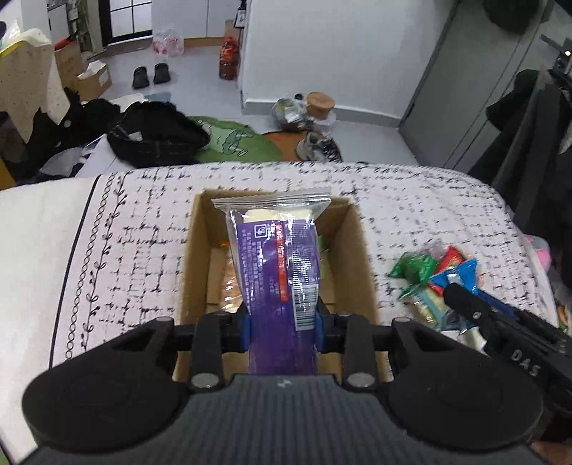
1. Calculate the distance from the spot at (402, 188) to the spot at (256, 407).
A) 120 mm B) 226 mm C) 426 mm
C) 426 mm
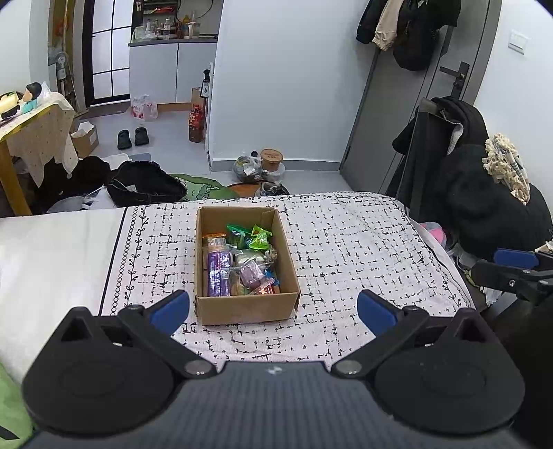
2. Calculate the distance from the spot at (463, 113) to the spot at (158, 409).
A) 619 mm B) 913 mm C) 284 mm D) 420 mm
B) 913 mm
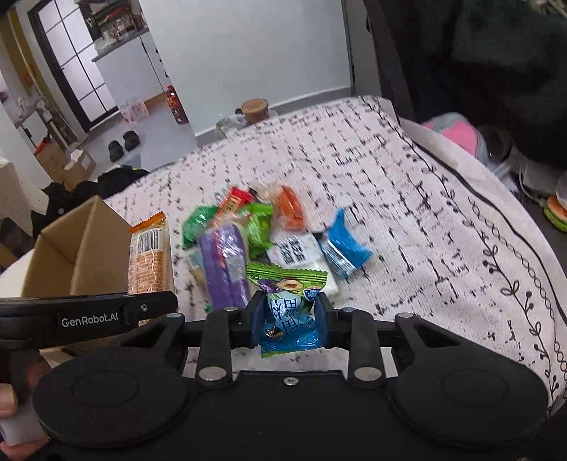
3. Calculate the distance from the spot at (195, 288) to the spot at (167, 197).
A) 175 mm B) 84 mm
A) 175 mm
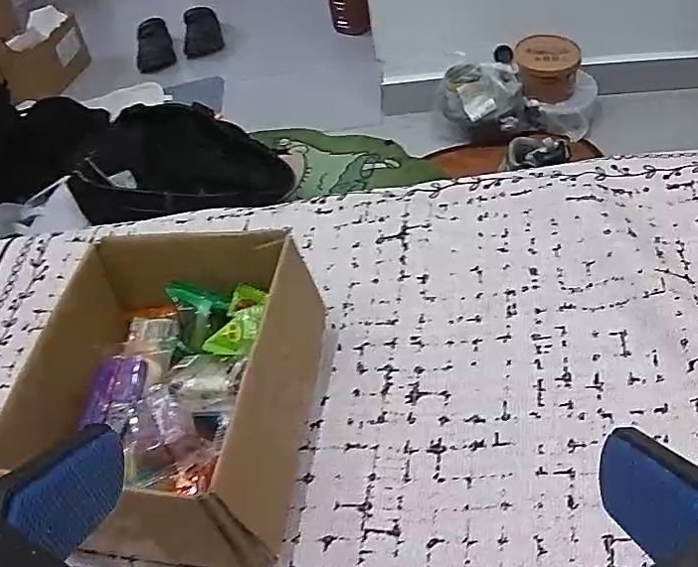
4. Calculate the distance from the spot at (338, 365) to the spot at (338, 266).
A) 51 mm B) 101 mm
B) 101 mm
